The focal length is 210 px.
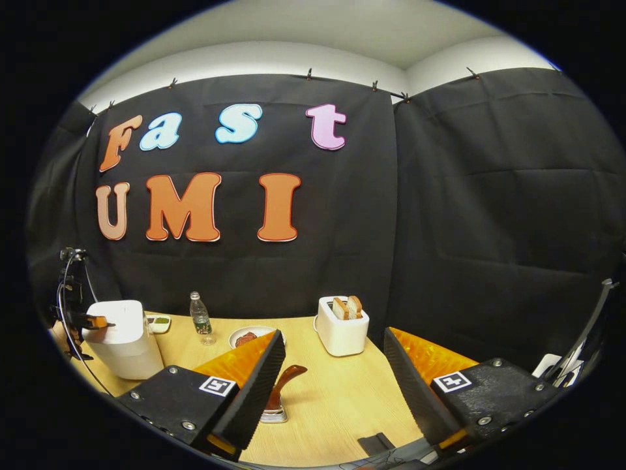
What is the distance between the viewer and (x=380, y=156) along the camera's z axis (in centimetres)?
91.7

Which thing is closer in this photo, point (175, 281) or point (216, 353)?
point (216, 353)

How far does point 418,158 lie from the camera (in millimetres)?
841

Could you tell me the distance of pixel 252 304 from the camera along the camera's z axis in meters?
0.86

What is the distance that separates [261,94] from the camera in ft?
2.49

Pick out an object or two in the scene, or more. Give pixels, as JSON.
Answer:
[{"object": "holder", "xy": [283, 381]}]

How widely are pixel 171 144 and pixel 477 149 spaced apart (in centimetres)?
128.1

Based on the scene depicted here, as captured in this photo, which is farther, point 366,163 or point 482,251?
point 366,163

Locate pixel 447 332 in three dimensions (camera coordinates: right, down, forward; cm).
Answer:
(51.9, 43.8, 61.3)

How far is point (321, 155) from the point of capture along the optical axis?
0.86 m

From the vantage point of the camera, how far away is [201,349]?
0.55 metres

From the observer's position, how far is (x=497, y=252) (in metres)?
0.49

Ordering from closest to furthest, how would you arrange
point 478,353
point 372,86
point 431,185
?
1. point 478,353
2. point 431,185
3. point 372,86

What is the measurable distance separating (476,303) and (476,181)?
1.678ft

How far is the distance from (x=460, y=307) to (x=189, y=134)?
1.37 metres

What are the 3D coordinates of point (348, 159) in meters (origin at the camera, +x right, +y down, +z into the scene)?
(0.156, -0.391, 0.888)

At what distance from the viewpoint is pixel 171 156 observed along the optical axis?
0.70 m

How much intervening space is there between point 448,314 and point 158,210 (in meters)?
1.29
